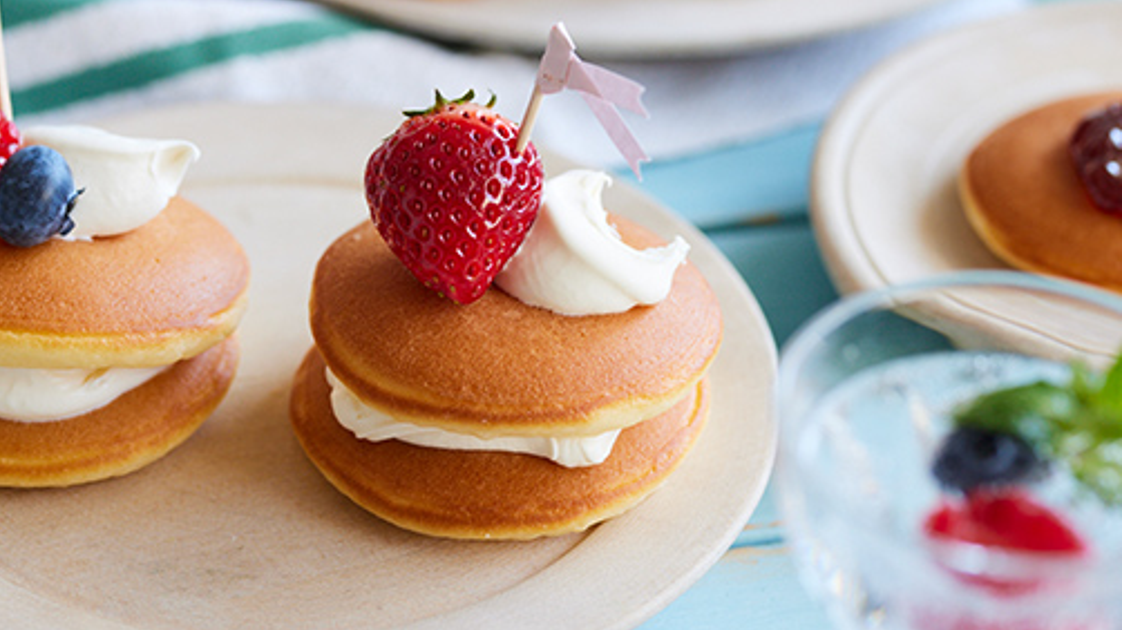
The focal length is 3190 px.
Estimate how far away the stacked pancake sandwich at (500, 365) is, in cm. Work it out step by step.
Edge pixels: (301, 363), (710, 363)
Actual size ≈ 7.1 cm
Size in pixels = 710 − 301 = 409 px
Depth = focal length × actual size / size in pixels = 3190 × 7.1 / 409 = 55.4 cm
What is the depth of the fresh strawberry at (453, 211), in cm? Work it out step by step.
Edge pixels: (511, 122), (398, 258)
Actual size ≈ 3.1 cm
Size in pixels = √((511 − 398)² + (258 − 122)²) = 177 px
Depth = focal length × actual size / size in pixels = 3190 × 3.1 / 177 = 55.9 cm
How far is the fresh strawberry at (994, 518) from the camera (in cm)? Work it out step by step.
Edge pixels: (924, 520), (1086, 544)
Actual size ≈ 2.5 cm
Size in pixels = √((1086 − 924)² + (544 − 520)²) = 164 px
Depth = focal length × actual size / size in pixels = 3190 × 2.5 / 164 = 48.6 cm
